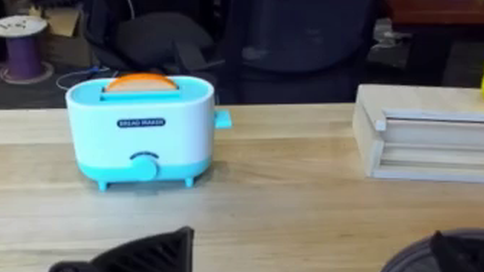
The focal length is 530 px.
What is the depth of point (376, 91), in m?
0.54
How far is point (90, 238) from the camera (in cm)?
42.7
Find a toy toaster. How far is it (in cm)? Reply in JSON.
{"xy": [146, 119], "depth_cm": 46.1}
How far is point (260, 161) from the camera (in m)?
0.51
